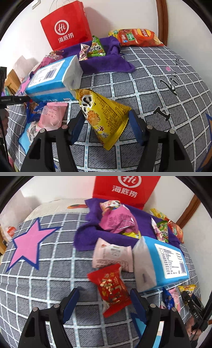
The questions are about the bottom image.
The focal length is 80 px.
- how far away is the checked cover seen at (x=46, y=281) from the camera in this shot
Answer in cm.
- 11.0 cm
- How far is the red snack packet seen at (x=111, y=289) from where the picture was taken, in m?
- 0.111 m
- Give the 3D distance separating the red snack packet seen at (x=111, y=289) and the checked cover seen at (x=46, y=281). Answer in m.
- 0.107 m
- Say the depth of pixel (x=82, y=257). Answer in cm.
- 14.4 cm
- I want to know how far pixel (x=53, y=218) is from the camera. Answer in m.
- 0.172 m
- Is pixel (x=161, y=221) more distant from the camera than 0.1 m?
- yes
